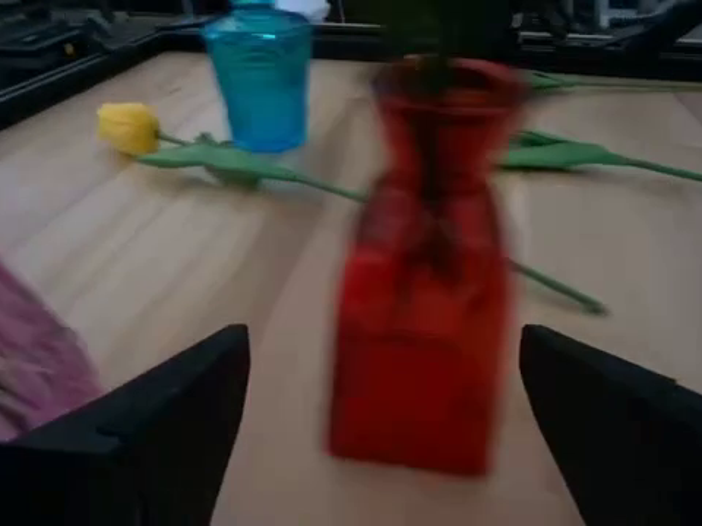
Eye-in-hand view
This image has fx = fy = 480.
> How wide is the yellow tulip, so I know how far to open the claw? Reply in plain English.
The yellow tulip measures 3.9 cm across.
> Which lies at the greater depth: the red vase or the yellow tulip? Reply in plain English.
As for the red vase and the yellow tulip, the farther away is the yellow tulip.
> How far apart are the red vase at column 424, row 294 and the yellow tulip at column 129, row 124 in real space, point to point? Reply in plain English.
In the real scene, the red vase at column 424, row 294 and the yellow tulip at column 129, row 124 are separated by 26.8 cm, point to point.
